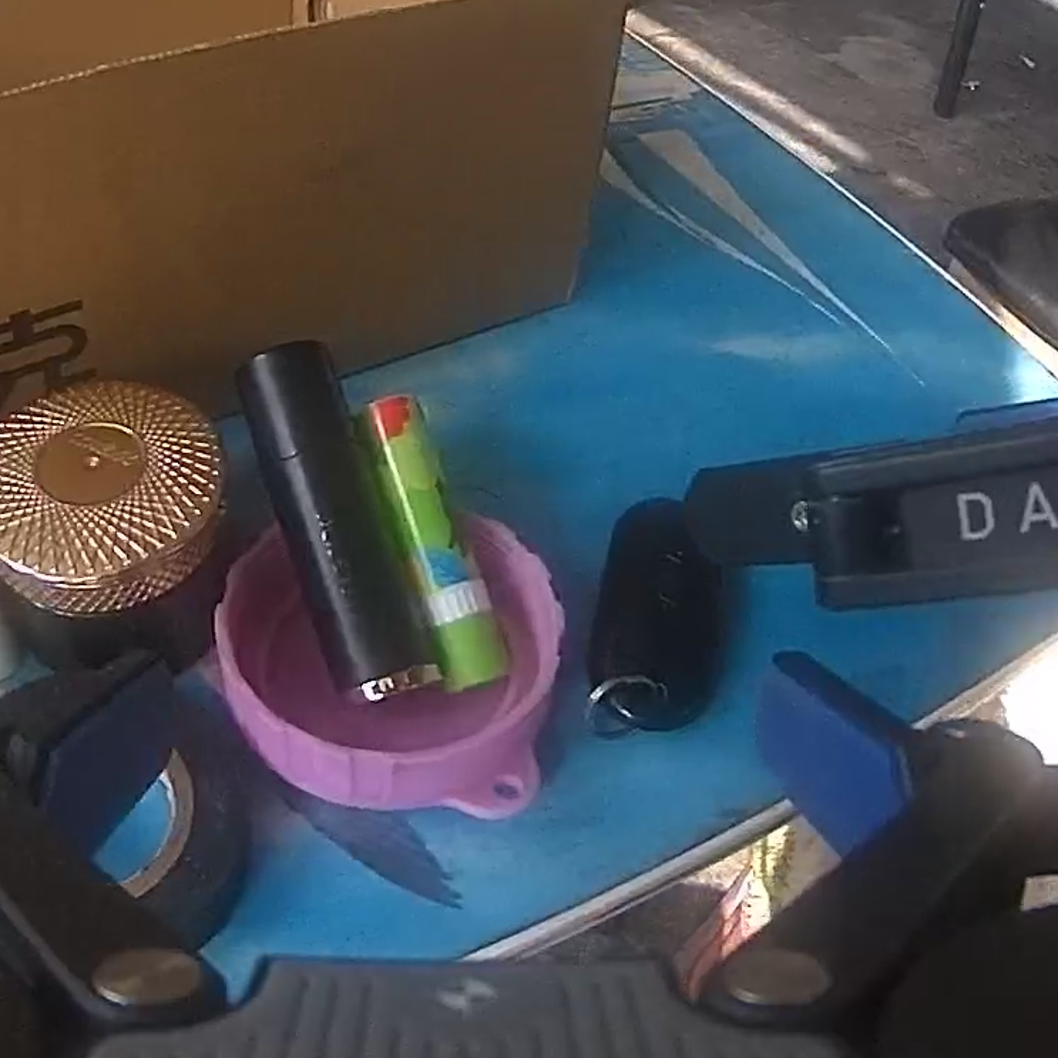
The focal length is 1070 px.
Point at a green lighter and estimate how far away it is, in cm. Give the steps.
Position in the image: (435, 546)
Opposite edges: (389, 396), (481, 685)
Span in pixels = √((481 − 389)² + (685 − 396)²) = 303 px
Actual span ≈ 6.8 cm
Depth = focal length × actual span ÷ span in pixels = 1070 × 6.8 ÷ 303 = 24.0 cm
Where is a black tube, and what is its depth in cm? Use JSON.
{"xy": [335, 531], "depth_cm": 22.6}
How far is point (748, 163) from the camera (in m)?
0.434
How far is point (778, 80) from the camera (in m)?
1.619
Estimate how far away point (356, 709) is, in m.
0.223
